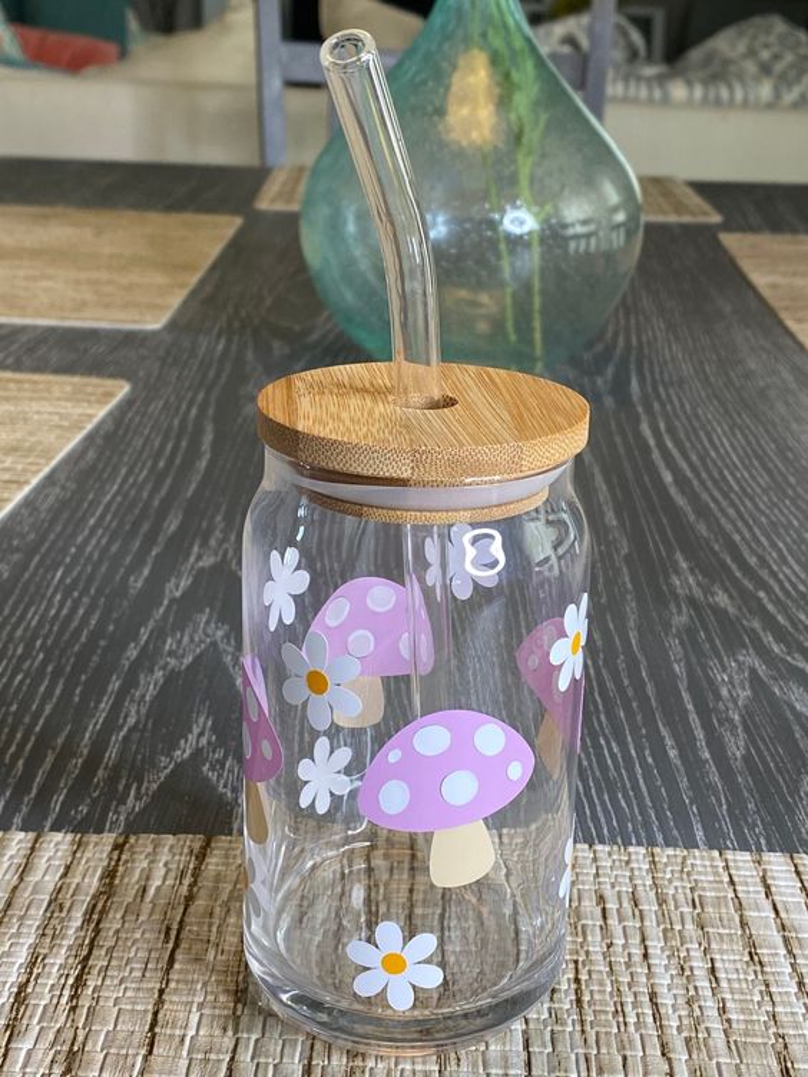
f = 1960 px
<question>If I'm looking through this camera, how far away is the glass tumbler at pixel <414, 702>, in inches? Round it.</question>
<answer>~18 inches</answer>
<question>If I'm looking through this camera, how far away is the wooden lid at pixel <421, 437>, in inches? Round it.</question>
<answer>~16 inches</answer>
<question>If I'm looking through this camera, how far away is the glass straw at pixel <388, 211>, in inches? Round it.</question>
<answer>~17 inches</answer>
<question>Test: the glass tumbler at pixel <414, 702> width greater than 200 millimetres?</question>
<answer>no</answer>
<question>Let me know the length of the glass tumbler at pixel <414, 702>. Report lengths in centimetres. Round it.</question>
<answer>~15 centimetres</answer>
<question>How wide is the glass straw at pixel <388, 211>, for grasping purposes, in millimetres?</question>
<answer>~10 millimetres</answer>
